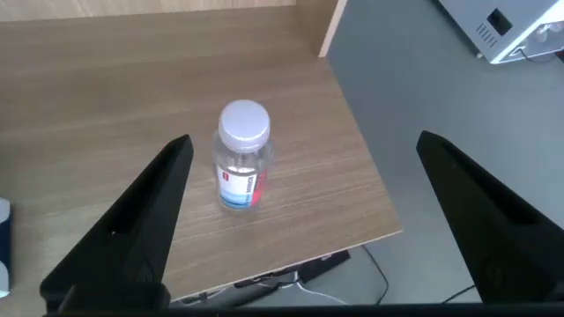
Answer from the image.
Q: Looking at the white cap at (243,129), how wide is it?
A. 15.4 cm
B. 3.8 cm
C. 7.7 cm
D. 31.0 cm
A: B
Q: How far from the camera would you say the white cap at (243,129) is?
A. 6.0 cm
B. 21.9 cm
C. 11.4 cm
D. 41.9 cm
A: B
